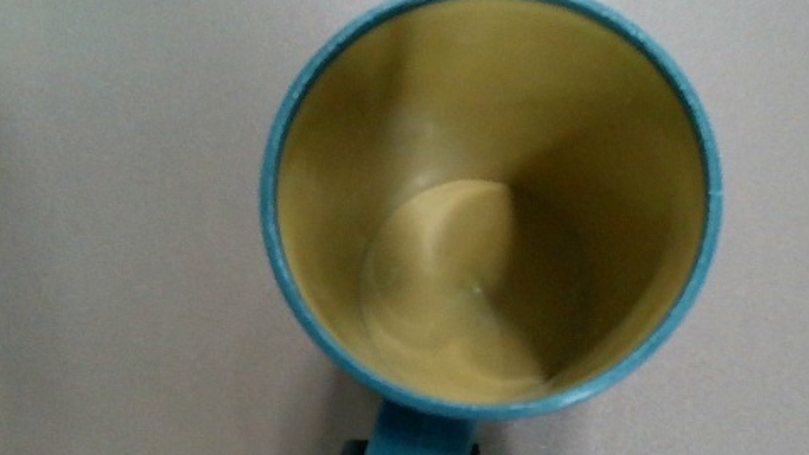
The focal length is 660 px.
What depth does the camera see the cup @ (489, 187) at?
0.207 meters.

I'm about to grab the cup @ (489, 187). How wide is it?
0.080 meters.

